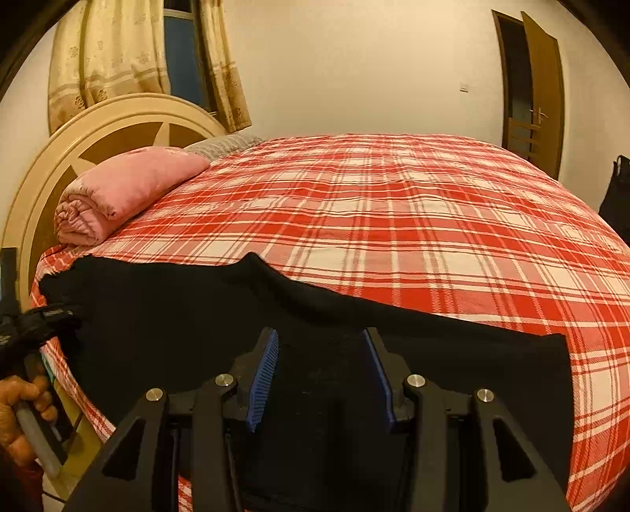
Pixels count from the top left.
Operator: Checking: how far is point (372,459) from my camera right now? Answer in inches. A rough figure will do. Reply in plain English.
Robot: The depth of point (372,459) is 4 inches.
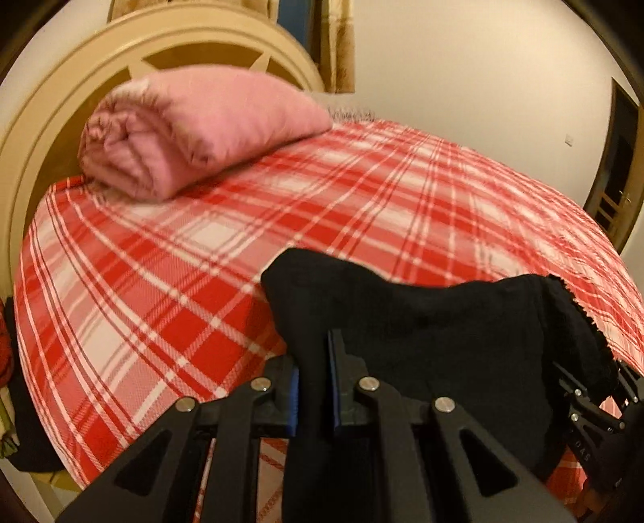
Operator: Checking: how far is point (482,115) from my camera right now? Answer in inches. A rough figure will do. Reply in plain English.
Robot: The depth of point (482,115) is 49 inches.
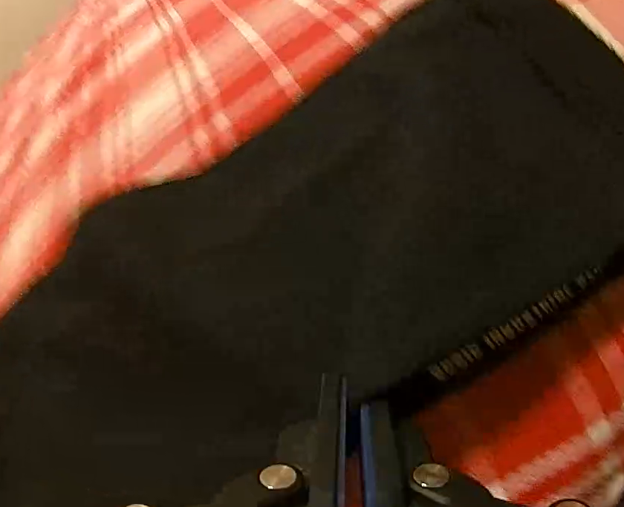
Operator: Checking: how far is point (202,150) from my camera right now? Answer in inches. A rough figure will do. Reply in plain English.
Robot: The depth of point (202,150) is 10 inches.
